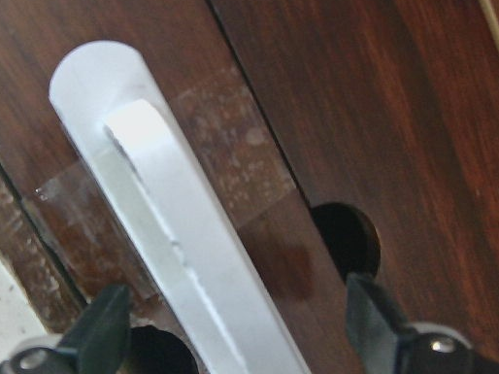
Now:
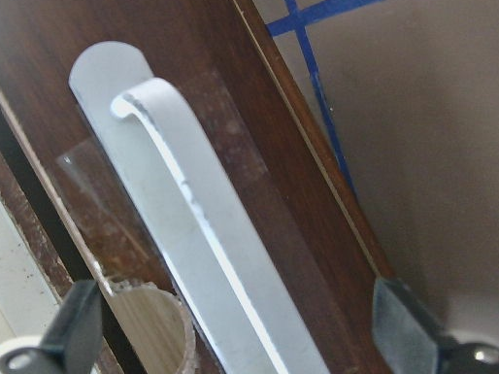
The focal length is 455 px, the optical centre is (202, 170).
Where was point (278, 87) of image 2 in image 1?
out of view
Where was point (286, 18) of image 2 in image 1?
out of view
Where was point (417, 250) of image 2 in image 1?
out of view
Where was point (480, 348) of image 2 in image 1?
on the gripper
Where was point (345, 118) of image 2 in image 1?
out of view
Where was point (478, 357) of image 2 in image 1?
on the gripper
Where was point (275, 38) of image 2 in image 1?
out of view
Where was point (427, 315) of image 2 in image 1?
on the gripper
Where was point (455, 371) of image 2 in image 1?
on the gripper
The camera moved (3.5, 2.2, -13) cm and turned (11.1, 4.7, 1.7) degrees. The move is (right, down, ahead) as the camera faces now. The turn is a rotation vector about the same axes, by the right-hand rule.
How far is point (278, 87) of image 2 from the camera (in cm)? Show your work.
Same point in image 1: out of view, so can't triangulate
Depth ≈ 31.6 cm
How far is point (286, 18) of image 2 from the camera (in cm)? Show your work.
Same point in image 1: out of view, so can't triangulate
Depth ≈ 29.6 cm
